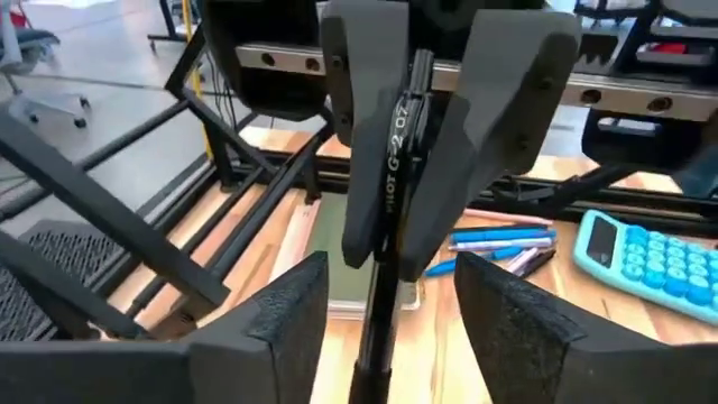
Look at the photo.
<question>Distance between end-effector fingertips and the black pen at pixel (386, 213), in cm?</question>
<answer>2.2 centimeters from the fingertips.</answer>
